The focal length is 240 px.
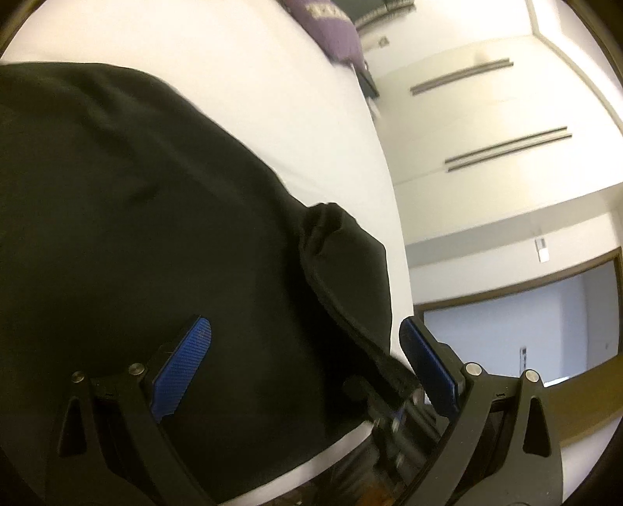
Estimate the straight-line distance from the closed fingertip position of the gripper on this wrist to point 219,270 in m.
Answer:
0.06

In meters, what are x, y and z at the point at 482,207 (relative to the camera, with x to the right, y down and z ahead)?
(1.047, -0.284, 1.116)

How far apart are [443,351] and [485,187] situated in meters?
1.53

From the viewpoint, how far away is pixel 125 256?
93mm

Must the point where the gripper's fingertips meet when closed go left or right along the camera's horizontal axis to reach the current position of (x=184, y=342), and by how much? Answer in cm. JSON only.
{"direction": "left", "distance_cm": 4.8}

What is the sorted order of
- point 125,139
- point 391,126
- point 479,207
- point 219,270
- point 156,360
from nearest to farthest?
point 156,360, point 125,139, point 219,270, point 479,207, point 391,126

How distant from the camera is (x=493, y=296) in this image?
4.080 feet

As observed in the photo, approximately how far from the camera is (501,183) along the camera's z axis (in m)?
1.04

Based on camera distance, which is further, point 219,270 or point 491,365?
point 491,365

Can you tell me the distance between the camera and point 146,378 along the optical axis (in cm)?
5.8

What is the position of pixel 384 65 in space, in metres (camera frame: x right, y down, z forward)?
(0.677, -1.606, 1.485)

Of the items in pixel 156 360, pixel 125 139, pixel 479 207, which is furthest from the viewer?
pixel 479 207

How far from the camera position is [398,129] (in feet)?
5.09

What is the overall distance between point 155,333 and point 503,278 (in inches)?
70.46

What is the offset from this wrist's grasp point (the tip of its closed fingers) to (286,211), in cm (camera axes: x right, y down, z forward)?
(-1.4, -6.8, 5.4)

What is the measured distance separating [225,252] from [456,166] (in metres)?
1.60

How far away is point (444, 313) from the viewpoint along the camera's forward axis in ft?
4.97

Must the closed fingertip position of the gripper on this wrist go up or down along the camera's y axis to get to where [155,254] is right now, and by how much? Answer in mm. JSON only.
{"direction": "up", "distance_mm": 35}

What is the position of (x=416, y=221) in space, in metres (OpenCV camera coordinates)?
(0.692, -0.210, 1.374)

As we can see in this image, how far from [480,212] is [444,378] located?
1474 mm

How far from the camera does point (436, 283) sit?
5.030 ft

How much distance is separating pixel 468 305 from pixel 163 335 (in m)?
1.82

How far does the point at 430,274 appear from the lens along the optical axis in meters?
1.57

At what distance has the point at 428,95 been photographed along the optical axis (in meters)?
1.43

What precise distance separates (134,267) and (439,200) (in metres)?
1.55

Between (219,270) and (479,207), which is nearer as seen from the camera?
(219,270)

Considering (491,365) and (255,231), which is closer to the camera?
(255,231)
